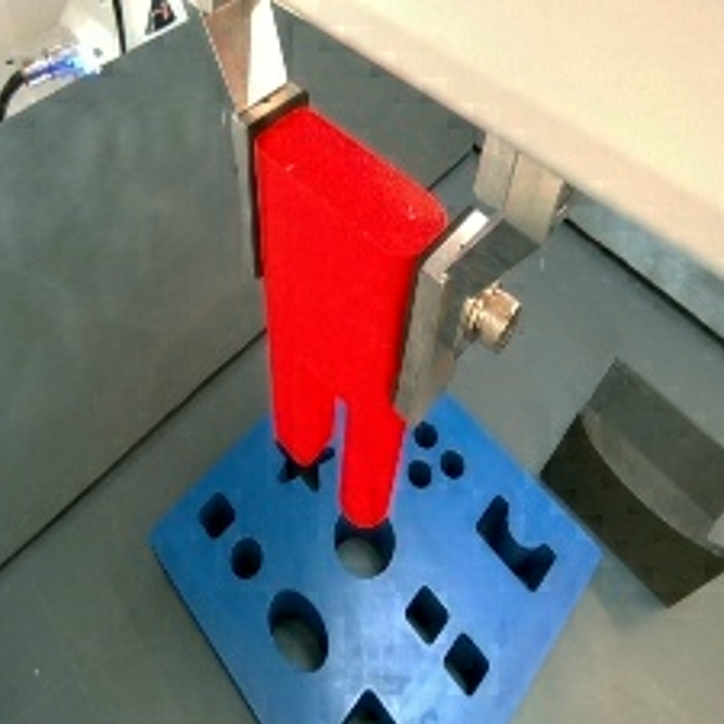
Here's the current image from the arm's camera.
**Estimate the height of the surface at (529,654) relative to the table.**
4.9 centimetres

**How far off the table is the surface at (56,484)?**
1.9 centimetres

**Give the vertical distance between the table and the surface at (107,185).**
12.1 centimetres

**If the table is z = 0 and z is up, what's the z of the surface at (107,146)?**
13.5 centimetres

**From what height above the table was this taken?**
37.8 centimetres

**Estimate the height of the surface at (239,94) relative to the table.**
30.5 centimetres

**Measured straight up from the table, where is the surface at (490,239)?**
30.9 centimetres

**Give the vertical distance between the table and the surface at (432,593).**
4.8 centimetres

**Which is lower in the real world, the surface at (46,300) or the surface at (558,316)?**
The surface at (558,316)

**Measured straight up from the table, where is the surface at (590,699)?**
0.0 centimetres

